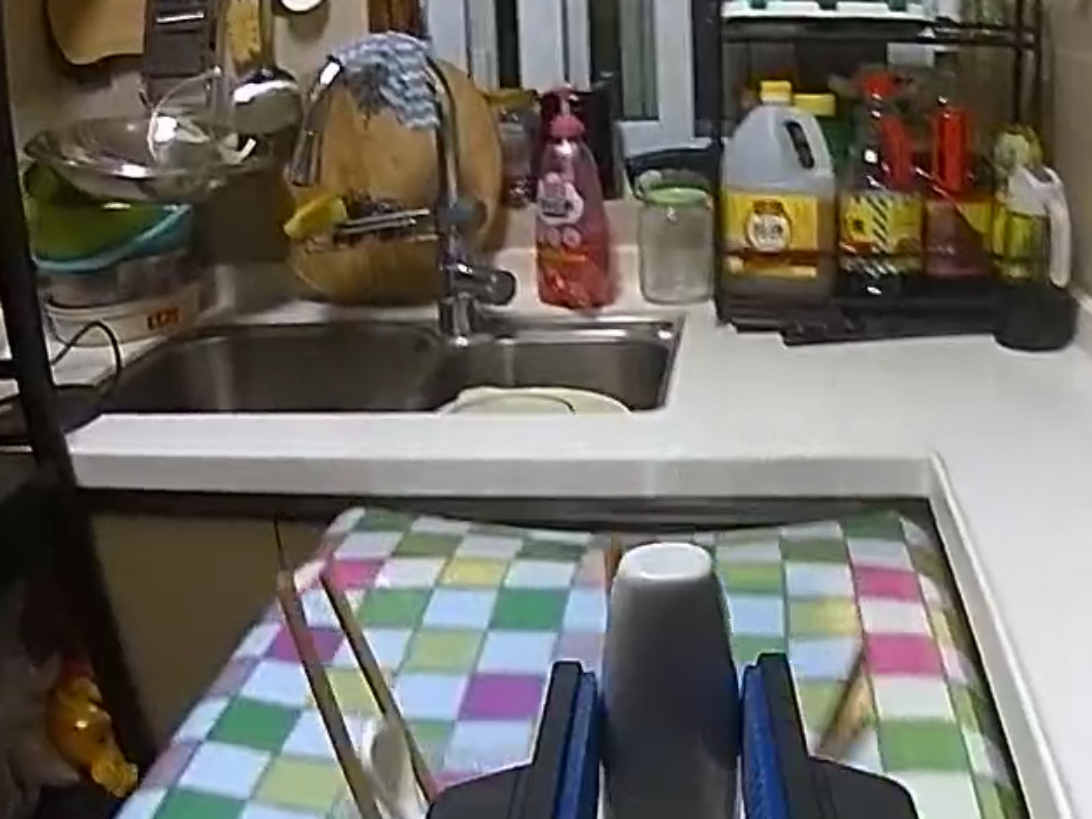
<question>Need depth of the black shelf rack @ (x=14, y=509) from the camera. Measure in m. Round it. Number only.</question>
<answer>0.85</answer>
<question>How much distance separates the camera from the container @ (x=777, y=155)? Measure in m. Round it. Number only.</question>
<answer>1.20</answer>
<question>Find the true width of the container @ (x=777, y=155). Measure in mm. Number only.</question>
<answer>129</answer>
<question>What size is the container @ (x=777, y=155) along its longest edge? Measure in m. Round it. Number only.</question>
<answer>0.25</answer>
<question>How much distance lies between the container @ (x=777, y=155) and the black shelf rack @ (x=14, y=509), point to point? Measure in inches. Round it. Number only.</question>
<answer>35</answer>
